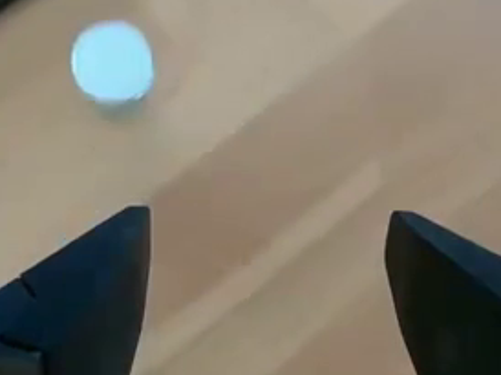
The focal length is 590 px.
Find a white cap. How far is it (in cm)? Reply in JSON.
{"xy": [112, 64], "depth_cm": 19.8}
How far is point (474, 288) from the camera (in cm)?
7.5
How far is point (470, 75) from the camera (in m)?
0.28
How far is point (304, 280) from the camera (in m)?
0.27
